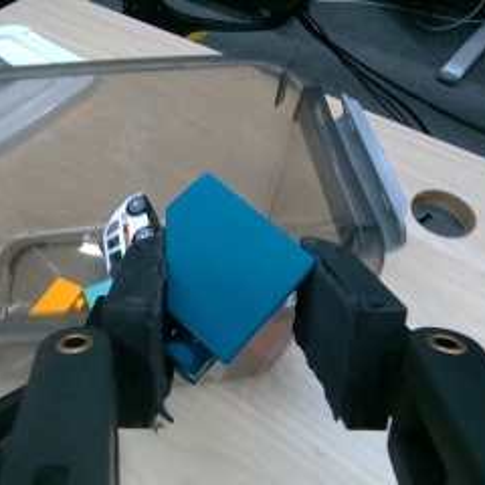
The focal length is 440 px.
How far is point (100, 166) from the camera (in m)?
0.300
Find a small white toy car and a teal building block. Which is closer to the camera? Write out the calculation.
Small white toy car: at (134, 223), depth ≈ 28.5 cm
Teal building block: at (237, 263), depth ≈ 9.1 cm
Comparison: 9.1 < 28.5
Closer: teal building block
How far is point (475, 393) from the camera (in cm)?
5.6
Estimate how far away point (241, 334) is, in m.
0.087
